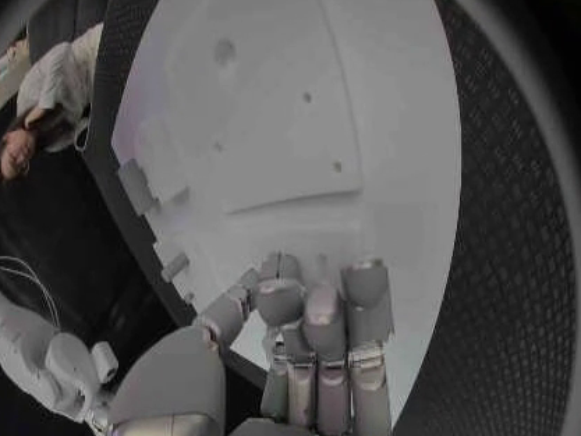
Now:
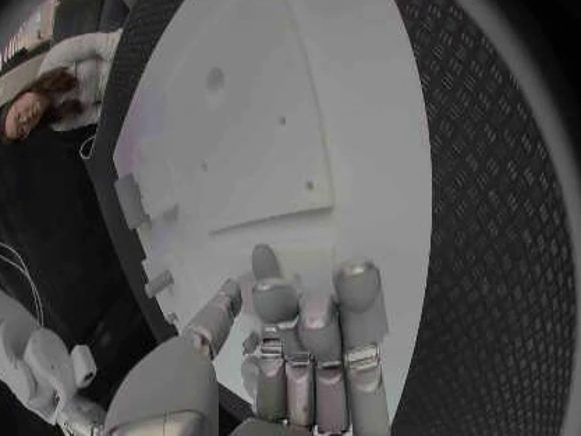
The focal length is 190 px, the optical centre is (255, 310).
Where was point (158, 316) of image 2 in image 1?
[174, 299]
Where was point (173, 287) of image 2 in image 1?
[189, 268]
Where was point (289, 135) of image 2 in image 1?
[313, 114]
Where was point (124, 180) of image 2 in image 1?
[127, 166]
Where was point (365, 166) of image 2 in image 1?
[395, 149]
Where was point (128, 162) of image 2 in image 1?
[130, 148]
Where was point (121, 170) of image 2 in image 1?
[123, 157]
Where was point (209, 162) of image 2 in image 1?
[223, 141]
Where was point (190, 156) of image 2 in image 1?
[199, 136]
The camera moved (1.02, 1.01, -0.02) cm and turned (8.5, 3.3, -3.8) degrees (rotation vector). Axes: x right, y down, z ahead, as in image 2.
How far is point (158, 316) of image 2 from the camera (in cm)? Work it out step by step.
In image 1: (174, 299)
Lens distortion: too large to triangulate
Estimated depth ≈ 47.7 cm
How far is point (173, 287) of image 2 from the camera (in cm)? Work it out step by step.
In image 1: (189, 268)
Lens distortion: too large to triangulate
Estimated depth ≈ 25.1 cm
